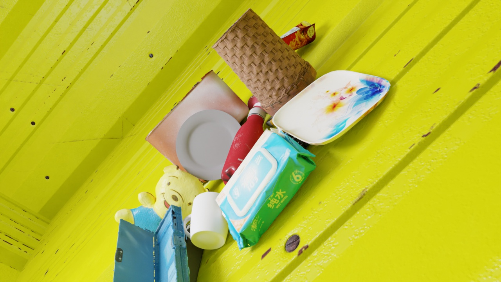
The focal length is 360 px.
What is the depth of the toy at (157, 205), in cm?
88.6
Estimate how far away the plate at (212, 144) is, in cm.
90.4
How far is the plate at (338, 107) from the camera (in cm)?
66.8
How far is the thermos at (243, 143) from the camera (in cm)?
83.5
